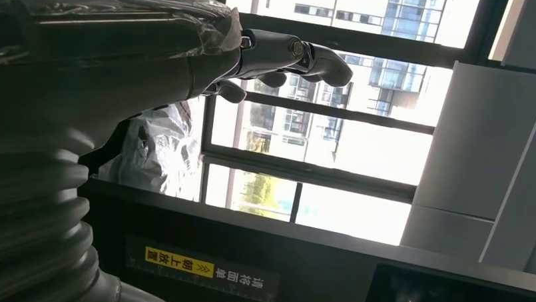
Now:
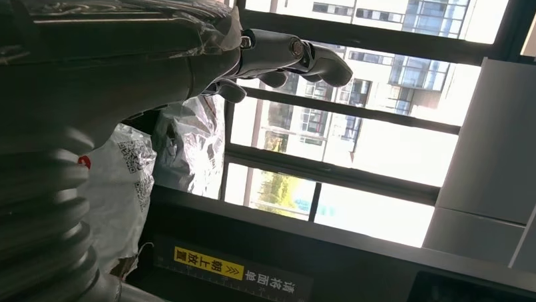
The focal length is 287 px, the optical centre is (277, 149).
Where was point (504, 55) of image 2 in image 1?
[474, 59]
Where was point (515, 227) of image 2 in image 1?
[485, 222]
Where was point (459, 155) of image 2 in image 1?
[433, 155]
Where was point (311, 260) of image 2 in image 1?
[278, 256]
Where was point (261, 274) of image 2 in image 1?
[231, 271]
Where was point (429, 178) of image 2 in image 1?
[406, 177]
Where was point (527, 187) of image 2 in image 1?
[496, 184]
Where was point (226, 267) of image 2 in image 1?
[197, 266]
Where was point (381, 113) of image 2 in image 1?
[361, 113]
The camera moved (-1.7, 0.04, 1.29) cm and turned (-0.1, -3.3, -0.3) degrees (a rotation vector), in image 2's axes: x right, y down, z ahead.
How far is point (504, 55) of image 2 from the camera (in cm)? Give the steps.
Match in image 1: (474, 59)
Lens distortion: small
With the camera's turn undone = (474, 59) rotated by (0.1, 3.3, 0.3) degrees = (500, 56)
Shift in x = 500 − 504 = -4 px, too small to triangulate
Depth by eye ≈ 178.9 cm
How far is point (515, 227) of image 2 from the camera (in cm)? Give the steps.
Match in image 1: (485, 222)
Lens distortion: small
With the camera's turn undone = (485, 222) rotated by (0.1, 3.3, 0.3) degrees = (511, 226)
Shift in x = 511 − 515 = -4 px, too small to triangulate
Depth by eye ≈ 188.0 cm
